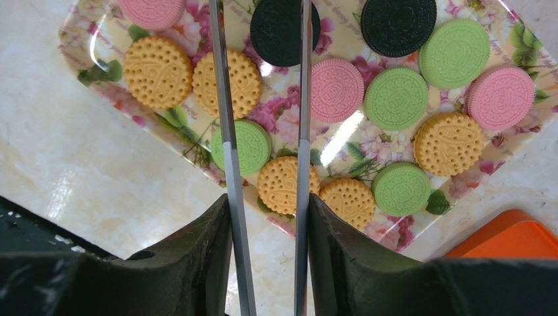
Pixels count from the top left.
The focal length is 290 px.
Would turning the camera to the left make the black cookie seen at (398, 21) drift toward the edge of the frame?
yes
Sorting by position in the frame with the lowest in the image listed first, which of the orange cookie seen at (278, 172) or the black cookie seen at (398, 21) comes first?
the orange cookie
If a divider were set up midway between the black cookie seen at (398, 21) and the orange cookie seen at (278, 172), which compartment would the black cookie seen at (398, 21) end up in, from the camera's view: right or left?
right
